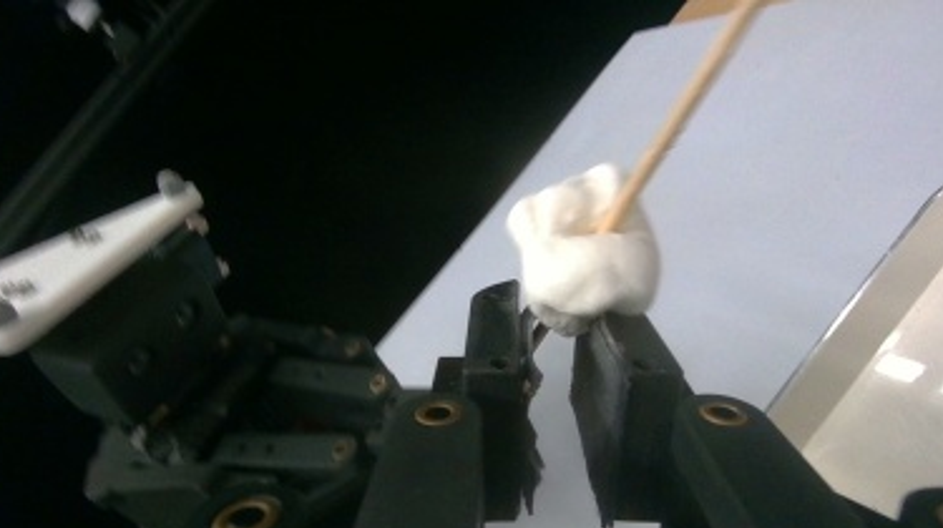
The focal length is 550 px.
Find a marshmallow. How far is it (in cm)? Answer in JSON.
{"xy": [589, 272], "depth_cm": 8.9}
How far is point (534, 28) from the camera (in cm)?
105.9
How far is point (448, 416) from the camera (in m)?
0.070
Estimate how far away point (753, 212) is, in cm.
26.7
